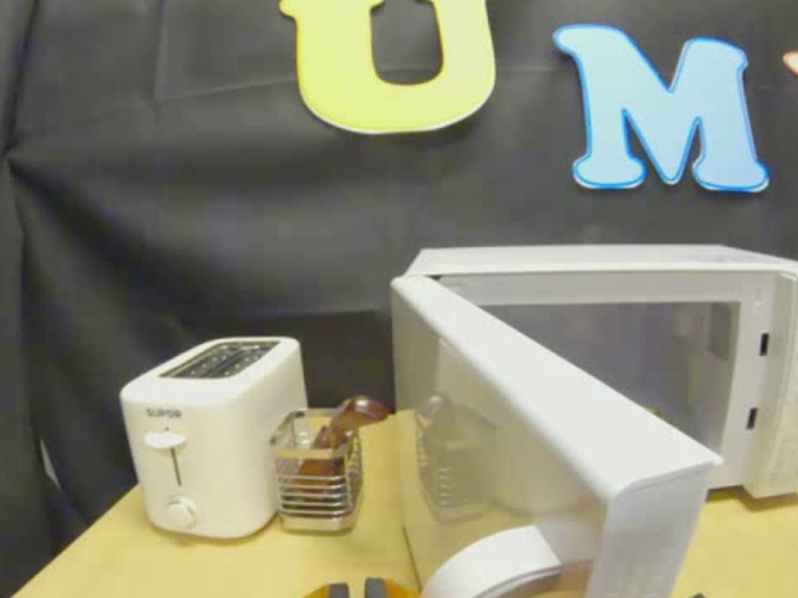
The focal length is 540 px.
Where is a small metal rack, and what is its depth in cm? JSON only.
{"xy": [312, 464], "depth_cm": 51.4}
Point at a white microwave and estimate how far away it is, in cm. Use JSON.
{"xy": [706, 327], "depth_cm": 46.5}
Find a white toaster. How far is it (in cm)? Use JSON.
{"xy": [205, 409], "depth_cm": 46.7}
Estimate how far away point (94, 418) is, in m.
0.89
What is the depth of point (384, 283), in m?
0.80
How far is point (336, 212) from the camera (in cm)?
78.5
